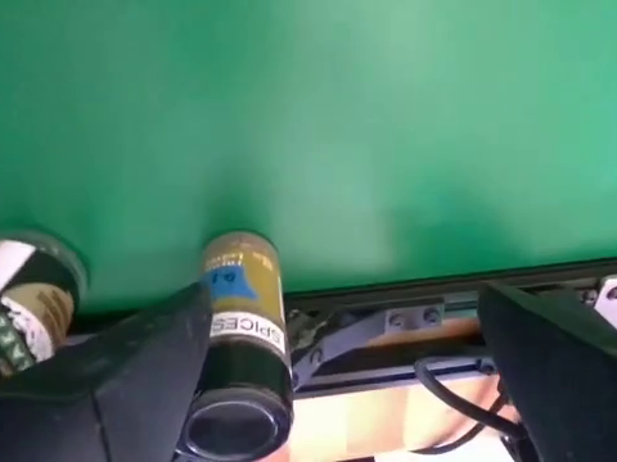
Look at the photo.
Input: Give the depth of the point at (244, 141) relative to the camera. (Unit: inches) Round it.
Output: Approximately 8 inches
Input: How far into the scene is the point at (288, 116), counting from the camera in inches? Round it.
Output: Approximately 8 inches
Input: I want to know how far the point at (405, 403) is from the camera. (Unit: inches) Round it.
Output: Approximately 11 inches
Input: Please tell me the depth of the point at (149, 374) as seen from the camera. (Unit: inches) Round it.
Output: Approximately 3 inches
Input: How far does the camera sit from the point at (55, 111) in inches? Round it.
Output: Approximately 7 inches
